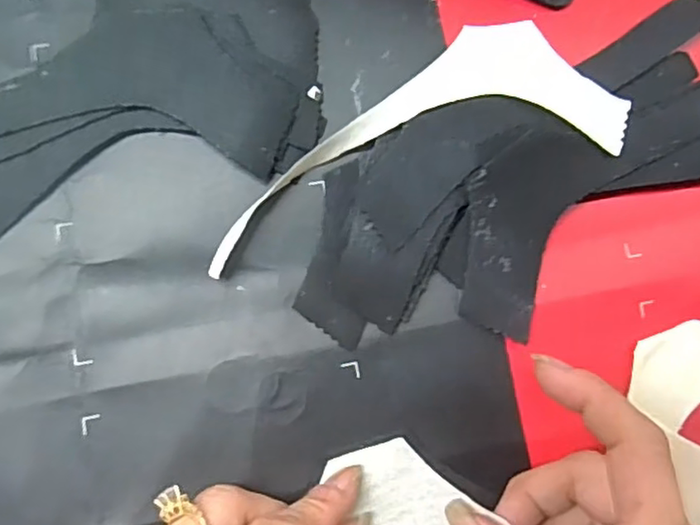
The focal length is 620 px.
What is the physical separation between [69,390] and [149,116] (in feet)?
0.342

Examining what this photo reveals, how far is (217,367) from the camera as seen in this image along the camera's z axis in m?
0.237

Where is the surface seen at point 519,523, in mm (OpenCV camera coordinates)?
(61, 93, 224)

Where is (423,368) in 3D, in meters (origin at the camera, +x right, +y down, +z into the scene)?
(0.029, 0.040, 0.241)

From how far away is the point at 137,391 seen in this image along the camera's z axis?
236 millimetres

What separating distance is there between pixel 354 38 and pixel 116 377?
160 mm

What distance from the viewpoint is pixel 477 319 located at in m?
0.242

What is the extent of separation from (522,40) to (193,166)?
0.139m

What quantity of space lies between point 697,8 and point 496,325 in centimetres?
16.3

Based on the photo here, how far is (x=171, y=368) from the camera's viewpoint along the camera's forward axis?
23.5 cm

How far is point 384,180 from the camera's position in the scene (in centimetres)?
23.2

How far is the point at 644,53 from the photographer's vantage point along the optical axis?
251 mm

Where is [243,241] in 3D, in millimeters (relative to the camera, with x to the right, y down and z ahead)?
(-40, -9, 240)

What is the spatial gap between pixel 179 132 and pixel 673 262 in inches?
8.09

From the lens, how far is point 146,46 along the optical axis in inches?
9.19

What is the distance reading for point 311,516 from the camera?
0.684ft

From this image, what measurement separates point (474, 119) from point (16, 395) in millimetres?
196

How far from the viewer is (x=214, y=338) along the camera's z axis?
0.238 meters
